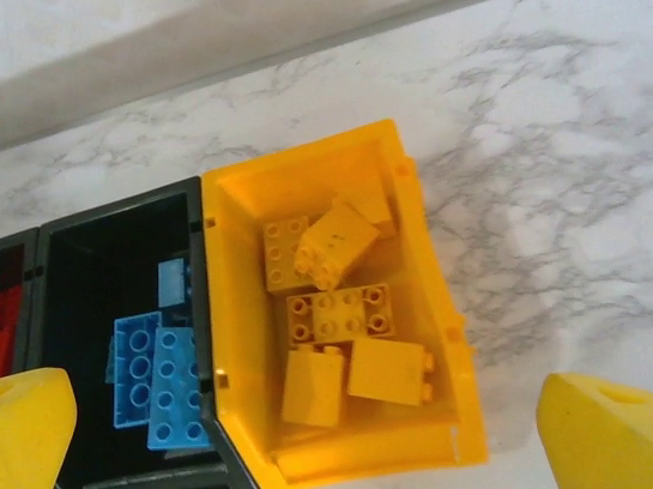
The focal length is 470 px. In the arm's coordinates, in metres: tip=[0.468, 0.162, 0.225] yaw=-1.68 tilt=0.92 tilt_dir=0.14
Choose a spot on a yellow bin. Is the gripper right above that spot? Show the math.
Yellow bin: pixel (381, 438)
Going straight down, the gripper lands at: (406, 424)
Error right in the image ≈ -0.012 m
Error up in the image ≈ -0.005 m
Image right, in the arm's axes = (cos(yaw), sin(yaw)) = (cos(-1.68), sin(-1.68)) = (-0.109, -0.994)
Image up, in the arm's axes = (-sin(yaw), cos(yaw)) = (0.994, -0.109)
Move = error right × image right + error up × image up = -0.012 × (-0.109, -0.994) + (-0.005) × (0.994, -0.109) = (-0.004, 0.012) m
Goal = tip + move = (0.468, 0.162) + (-0.004, 0.012) = (0.464, 0.174) m
Distance to move = √((-0.004)² + 0.012²) = 0.013 m
Lined up (within 0.02 m)? 0.013 < 0.02, so yes
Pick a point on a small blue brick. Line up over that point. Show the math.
Small blue brick: pixel (133, 331)
Going straight down, the gripper lands at: (406, 424)
Error right in the image ≈ -0.165 m
Error up in the image ≈ 0.054 m
Image right, in the arm's axes = (cos(yaw), sin(yaw)) = (cos(-1.68), sin(-1.68)) = (-0.109, -0.994)
Image up, in the arm's axes = (-sin(yaw), cos(yaw)) = (0.994, -0.109)
Move = error right × image right + error up × image up = -0.165 × (-0.109, -0.994) + 0.054 × (0.994, -0.109) = (0.072, 0.158) m
Goal = tip + move = (0.468, 0.162) + (0.072, 0.158) = (0.540, 0.320) m
Distance to move = √(0.072² + 0.158²) = 0.174 m
Lined up before the move (within 0.02 m)? 0.174 ≥ 0.02, so no
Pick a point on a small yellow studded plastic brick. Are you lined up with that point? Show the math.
Small yellow studded plastic brick: pixel (390, 372)
Going straight down, the gripper lands at: (406, 424)
Error right in the image ≈ -0.008 m
Error up in the image ≈ 0.027 m
Image right, in the arm's axes = (cos(yaw), sin(yaw)) = (cos(-1.68), sin(-1.68)) = (-0.109, -0.994)
Image up, in the arm's axes = (-sin(yaw), cos(yaw)) = (0.994, -0.109)
Move = error right × image right + error up × image up = -0.008 × (-0.109, -0.994) + 0.027 × (0.994, -0.109) = (0.028, 0.005) m
Goal = tip + move = (0.468, 0.162) + (0.028, 0.005) = (0.496, 0.167) m
Distance to move = √(0.028² + 0.005²) = 0.028 m
Lined up (within 0.02 m)? 0.028 ≥ 0.02, so no
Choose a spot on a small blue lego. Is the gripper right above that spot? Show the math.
Small blue lego: pixel (174, 271)
Going straight down, the gripper lands at: (406, 424)
Error right in the image ≈ -0.147 m
Error up in the image ≈ 0.096 m
Image right, in the arm's axes = (cos(yaw), sin(yaw)) = (cos(-1.68), sin(-1.68)) = (-0.109, -0.994)
Image up, in the arm's axes = (-sin(yaw), cos(yaw)) = (0.994, -0.109)
Move = error right × image right + error up × image up = -0.147 × (-0.109, -0.994) + 0.096 × (0.994, -0.109) = (0.111, 0.136) m
Goal = tip + move = (0.468, 0.162) + (0.111, 0.136) = (0.579, 0.298) m
Distance to move = √(0.111² + 0.136²) = 0.176 m
Lined up (within 0.02 m)? 0.176 ≥ 0.02, so no
